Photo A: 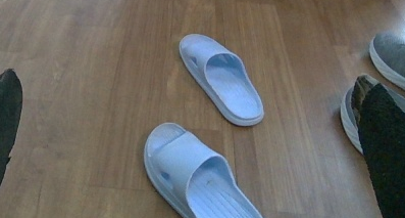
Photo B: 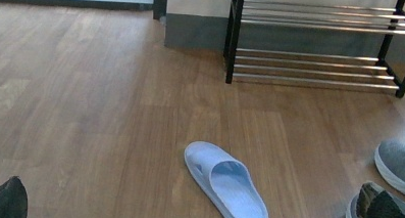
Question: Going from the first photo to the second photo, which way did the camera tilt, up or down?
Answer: Up.

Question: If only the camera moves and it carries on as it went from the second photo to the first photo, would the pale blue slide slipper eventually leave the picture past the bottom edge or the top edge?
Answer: The top edge.

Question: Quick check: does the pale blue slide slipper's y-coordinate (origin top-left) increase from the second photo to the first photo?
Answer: No.

